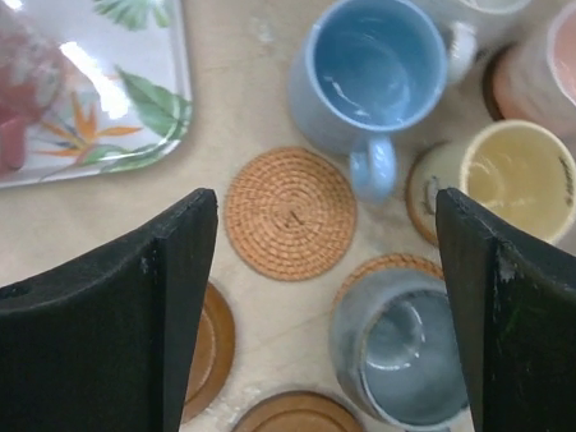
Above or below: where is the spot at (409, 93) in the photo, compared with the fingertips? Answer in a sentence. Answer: The spot at (409, 93) appears above the fingertips in the photo.
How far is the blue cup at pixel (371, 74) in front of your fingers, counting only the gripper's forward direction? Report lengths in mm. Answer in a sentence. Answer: The along-axis distance from the fingertips to the blue cup at pixel (371, 74) works out to 211 millimetres.
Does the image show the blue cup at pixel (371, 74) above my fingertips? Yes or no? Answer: Yes.
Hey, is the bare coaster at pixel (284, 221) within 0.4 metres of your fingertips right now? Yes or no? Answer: Yes
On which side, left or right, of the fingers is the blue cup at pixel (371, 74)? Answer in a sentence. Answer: Relative to my fingers, the blue cup at pixel (371, 74) is on my right.
